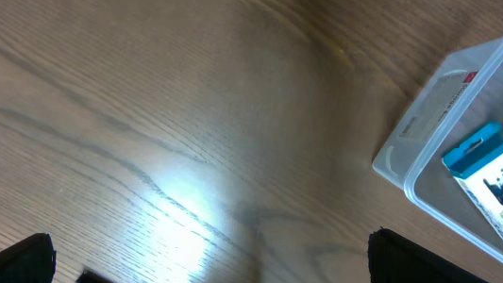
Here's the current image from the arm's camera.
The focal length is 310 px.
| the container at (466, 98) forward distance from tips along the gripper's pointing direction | 177 mm |
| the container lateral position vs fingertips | Right by 211 mm |
